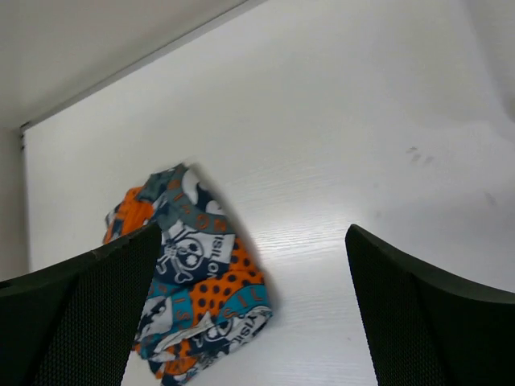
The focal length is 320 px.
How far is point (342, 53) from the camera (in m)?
0.426
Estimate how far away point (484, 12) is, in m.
0.358
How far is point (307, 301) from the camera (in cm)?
42.2
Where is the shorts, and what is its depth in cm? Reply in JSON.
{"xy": [194, 274], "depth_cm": 43.7}
